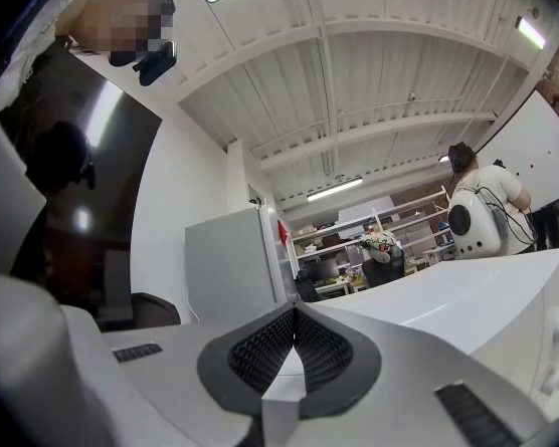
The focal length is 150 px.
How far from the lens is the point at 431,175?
290.8 centimetres

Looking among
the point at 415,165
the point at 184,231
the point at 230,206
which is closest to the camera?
the point at 184,231

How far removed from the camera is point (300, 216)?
156.99 inches

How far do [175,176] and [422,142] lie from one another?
434.1 cm

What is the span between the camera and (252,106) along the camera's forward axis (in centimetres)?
153.6

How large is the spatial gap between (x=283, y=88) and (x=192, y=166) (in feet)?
4.212

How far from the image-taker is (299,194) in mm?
3770

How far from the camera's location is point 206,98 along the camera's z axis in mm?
1321

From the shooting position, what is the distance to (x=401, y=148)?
2461 millimetres

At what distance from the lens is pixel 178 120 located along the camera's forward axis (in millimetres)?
1111

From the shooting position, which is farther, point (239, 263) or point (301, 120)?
point (301, 120)

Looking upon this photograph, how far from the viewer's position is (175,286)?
29.73 inches

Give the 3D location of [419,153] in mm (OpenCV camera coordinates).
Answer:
(3387, -1752, 2615)

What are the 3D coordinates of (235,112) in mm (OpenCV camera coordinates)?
(-546, -1323, 1557)

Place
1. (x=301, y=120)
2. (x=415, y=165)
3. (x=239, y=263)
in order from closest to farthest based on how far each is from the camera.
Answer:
1. (x=239, y=263)
2. (x=301, y=120)
3. (x=415, y=165)

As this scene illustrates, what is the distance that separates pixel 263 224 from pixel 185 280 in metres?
0.606

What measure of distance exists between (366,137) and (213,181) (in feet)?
7.441

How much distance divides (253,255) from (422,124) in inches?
126.93

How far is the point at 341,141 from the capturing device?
2022 mm

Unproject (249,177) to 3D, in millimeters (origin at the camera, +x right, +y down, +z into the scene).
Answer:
(-370, -567, 1823)

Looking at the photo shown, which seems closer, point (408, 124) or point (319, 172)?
point (408, 124)

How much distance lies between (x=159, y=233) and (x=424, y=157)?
206.42 inches
